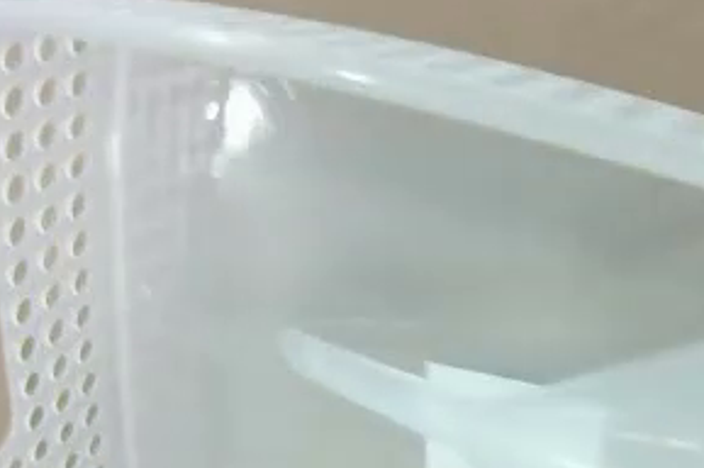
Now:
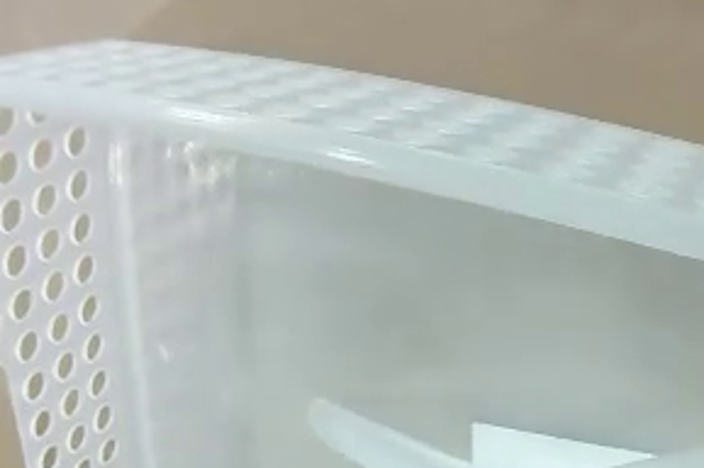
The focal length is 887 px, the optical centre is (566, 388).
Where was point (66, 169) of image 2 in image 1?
[68, 108]
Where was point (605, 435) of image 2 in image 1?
[554, 376]
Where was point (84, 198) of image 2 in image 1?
[81, 138]
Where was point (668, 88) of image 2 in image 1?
[621, 48]
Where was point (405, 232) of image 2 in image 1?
[377, 177]
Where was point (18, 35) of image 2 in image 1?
out of view
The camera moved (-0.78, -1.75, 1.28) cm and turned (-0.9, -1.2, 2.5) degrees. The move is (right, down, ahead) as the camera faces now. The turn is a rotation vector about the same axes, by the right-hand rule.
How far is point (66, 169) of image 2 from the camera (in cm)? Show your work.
Match in image 1: (68, 108)
Lens distortion: too large to triangulate
Depth by eye: about 19.0 cm
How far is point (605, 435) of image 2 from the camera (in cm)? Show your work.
Match in image 1: (554, 376)
Lens distortion: small
With the camera's turn undone = (554, 376) rotated by (0.9, 1.2, -2.5) degrees = (572, 362)
Shift in y = 362 - 435 = -73 px
Pixels from centre = 362 - 388 = -26 px
Depth = (focal length * move down - pixels from centre * move ahead) / shift = (887 * (-1.75) - (-26) * 1.28) / (-73) = (-1552.25 - (-33.28)) / (-73) = -1518.97 / (-73) = 20.8 cm
